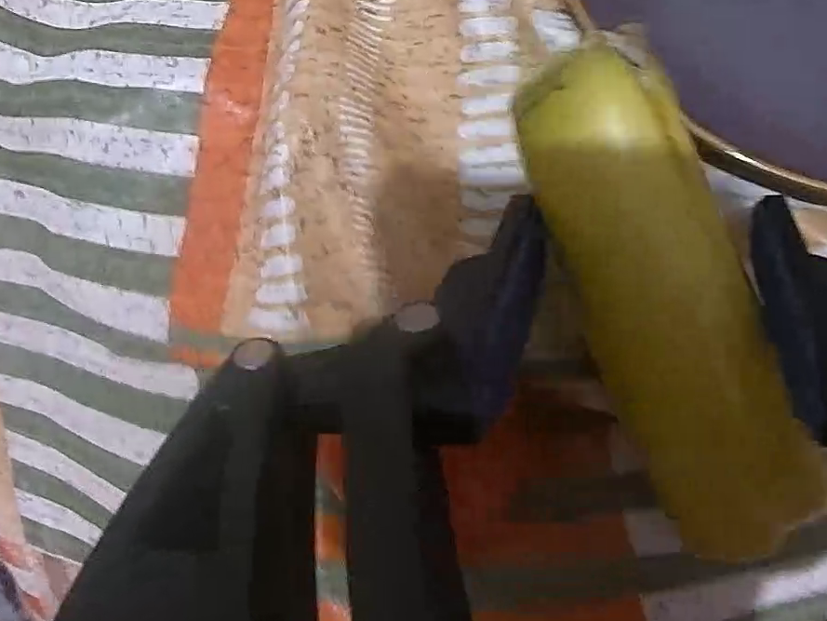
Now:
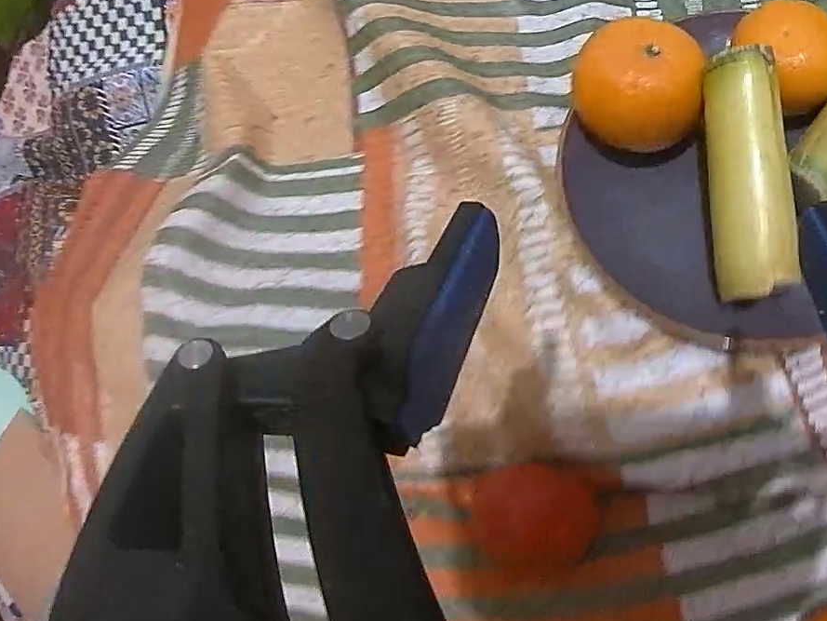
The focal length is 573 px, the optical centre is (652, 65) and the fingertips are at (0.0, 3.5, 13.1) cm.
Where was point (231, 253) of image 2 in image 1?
out of view
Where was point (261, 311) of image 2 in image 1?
[85, 58]
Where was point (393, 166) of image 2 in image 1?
out of view
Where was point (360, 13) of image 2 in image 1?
out of view
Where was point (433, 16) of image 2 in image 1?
out of view
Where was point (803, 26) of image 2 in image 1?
out of view
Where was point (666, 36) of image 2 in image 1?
out of view
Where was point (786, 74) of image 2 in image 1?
out of view
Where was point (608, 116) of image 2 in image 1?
out of view
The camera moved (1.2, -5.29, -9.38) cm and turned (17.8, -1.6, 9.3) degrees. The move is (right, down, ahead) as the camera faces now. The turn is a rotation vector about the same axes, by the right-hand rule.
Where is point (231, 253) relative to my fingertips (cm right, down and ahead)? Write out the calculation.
Match in image 1: out of view, so can't triangulate
Depth by eye ≈ 21.9 cm
Right of the camera ≈ -21.2 cm
Down from the camera ≈ 9.5 cm
Offset = (right, down, depth) - fingertips = (-21.2, 9.5, 21.9) - (0.0, 3.5, 13.1) = (-21.2, 6.0, 8.8) cm
Between the fingers? no
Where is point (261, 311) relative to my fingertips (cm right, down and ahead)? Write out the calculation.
Match in image 1: (85, 58)
Lens distortion: too large to triangulate
Depth by eye ≈ 20.2 cm
Right of the camera ≈ -18.2 cm
Down from the camera ≈ 11.4 cm
Offset = (right, down, depth) - fingertips = (-18.2, 11.4, 20.2) - (0.0, 3.5, 13.1) = (-18.2, 7.9, 7.1) cm
Between the fingers? no
